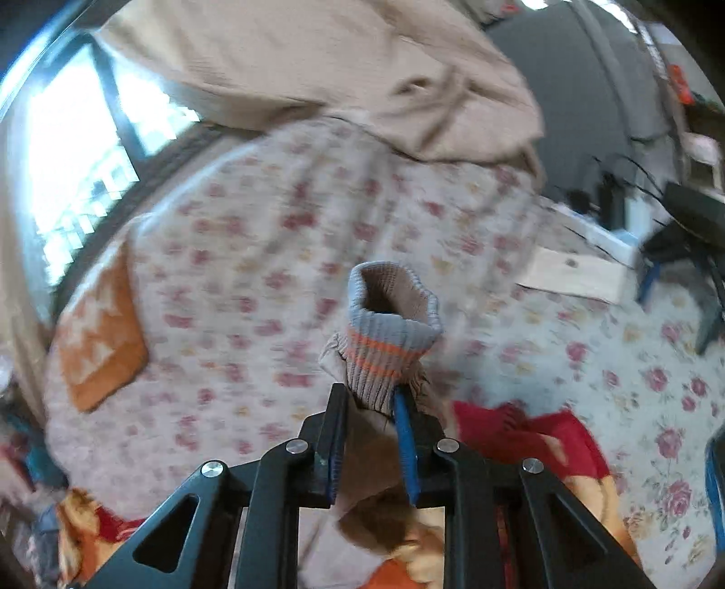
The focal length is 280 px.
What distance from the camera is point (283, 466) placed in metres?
0.069

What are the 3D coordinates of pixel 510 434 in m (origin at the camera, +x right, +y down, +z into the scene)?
(0.133, 0.104, 0.217)

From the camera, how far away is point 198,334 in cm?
39.3

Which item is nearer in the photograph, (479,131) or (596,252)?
(596,252)

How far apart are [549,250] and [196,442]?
0.662m

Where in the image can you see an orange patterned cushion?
(102, 335)

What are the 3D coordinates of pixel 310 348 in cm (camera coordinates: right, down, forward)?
(-7.8, 3.9, 39.7)

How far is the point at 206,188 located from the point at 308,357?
32.1 centimetres

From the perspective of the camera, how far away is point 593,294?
0.850 feet

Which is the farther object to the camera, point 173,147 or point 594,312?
point 173,147

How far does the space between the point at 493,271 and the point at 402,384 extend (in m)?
0.339

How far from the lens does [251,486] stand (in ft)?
0.216

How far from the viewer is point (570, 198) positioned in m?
0.375

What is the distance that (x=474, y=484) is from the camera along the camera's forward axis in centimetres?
6.0

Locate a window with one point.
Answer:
[77, 150]

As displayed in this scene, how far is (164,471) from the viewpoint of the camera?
1.262 ft

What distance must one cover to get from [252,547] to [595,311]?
0.364 m

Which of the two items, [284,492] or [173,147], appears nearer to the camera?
[284,492]

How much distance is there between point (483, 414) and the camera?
266 mm
